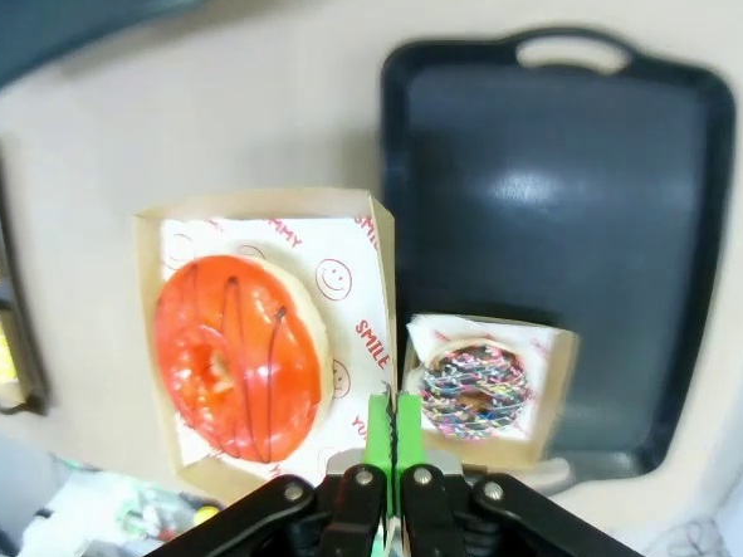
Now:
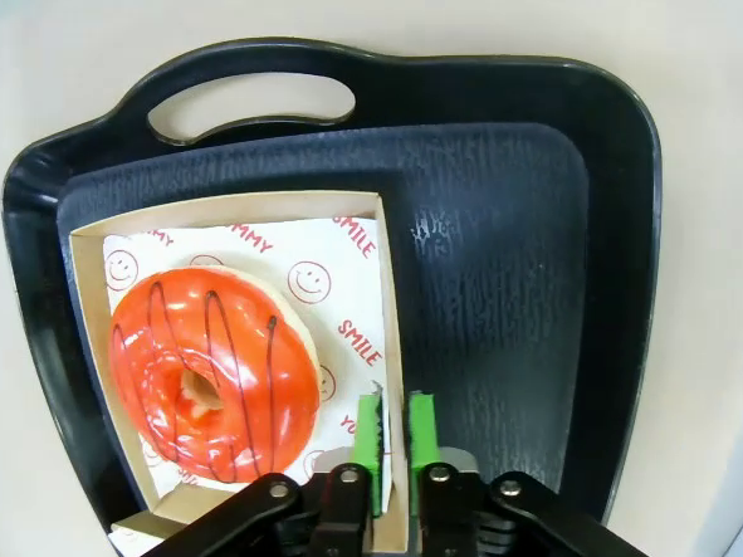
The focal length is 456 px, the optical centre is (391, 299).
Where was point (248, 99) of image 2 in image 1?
[560, 51]
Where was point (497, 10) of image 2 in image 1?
[667, 36]
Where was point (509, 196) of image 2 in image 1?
[670, 117]
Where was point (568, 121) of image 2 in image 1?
[694, 88]
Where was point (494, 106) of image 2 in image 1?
[668, 78]
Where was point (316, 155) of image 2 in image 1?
[591, 85]
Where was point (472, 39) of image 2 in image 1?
[657, 47]
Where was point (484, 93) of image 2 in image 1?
[667, 72]
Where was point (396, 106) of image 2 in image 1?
[632, 70]
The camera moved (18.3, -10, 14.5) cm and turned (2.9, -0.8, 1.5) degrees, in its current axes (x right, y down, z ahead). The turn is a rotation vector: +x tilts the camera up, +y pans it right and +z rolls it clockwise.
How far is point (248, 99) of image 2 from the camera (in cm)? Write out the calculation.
Match in image 1: (560, 51)
Lens distortion: too large to triangulate
Depth by eye ≈ 15.8 cm
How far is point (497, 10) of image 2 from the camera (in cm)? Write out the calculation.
Match in image 1: (667, 36)
Lens distortion: too large to triangulate
Depth by eye ≈ 13.9 cm
